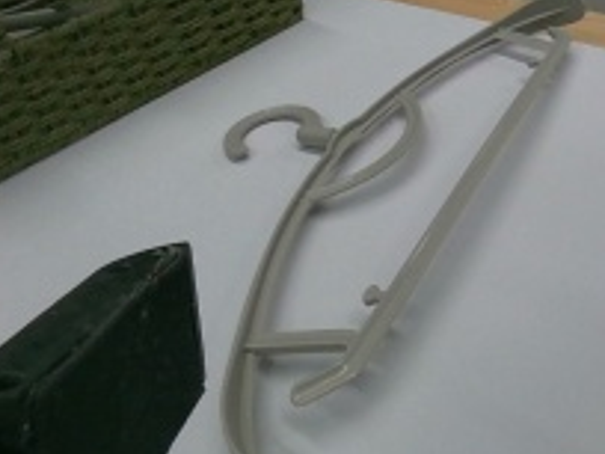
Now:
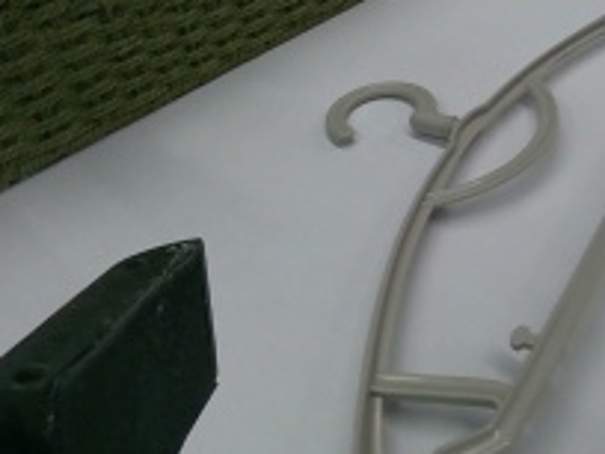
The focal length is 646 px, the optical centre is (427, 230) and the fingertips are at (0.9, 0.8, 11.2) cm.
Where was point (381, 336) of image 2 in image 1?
[257, 306]
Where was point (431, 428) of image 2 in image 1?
[296, 375]
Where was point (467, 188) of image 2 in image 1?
[339, 184]
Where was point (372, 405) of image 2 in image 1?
[244, 358]
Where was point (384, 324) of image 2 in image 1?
[259, 297]
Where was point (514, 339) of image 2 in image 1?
[366, 296]
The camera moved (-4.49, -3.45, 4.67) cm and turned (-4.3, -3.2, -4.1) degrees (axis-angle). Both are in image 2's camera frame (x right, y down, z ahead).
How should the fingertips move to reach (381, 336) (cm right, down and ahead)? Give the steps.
Match in image 1: (257, 306)
Lens distortion: small
Without the rotation = (257, 306) rotated by (4.3, 3.2, 4.1) degrees = (293, 246)
Disparity in y = 246 - 336 = -90 px
Pixels from centre = 246 - 230 = 16 px
Depth = (focal length * move down - pixels from centre * move ahead) / disparity = (646 * (-3.45) - 16 * 4.67) / (-90) = (-2228.7 - 74.72) / (-90) = -2303.42 / (-90) = 25.6 cm
Right of the camera = (x - centre x) * depth / focal length = (381 - 427) * 25.6 / 646 = -1.8 cm
Down from the camera = (y - centre y) * depth / focal length = (336 - 230) * 25.6 / 646 = 4.2 cm
Offset = (right, down, depth) - fingertips = (-1.8, 4.2, 25.6) - (0.9, 0.8, 11.2) = (-2.7, 3.4, 14.4) cm
Between the fingers? no
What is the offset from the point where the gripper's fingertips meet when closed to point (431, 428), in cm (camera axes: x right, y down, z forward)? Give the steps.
Match in image 1: (296, 375)
Lens distortion: small
Without the rotation = (296, 375) rotated by (4.3, 3.2, 4.1) degrees = (327, 315)
Disparity in y = 315 - 428 = -113 px
Pixels from centre = 315 - 230 = 85 px
Depth = (focal length * move down - pixels from centre * move ahead) / disparity = (646 * (-3.45) - 85 * 4.67) / (-113) = (-2228.7 - 396.95) / (-113) = -2625.65 / (-113) = 23.2 cm
Right of the camera = (x - centre x) * depth / focal length = (431 - 427) * 23.2 / 646 = 0.1 cm
Down from the camera = (y - centre y) * depth / focal length = (428 - 230) * 23.2 / 646 = 7.1 cm
Offset = (right, down, depth) - fingertips = (0.1, 7.1, 23.2) - (0.9, 0.8, 11.2) = (-0.8, 6.3, 12.0) cm
Between the fingers? no
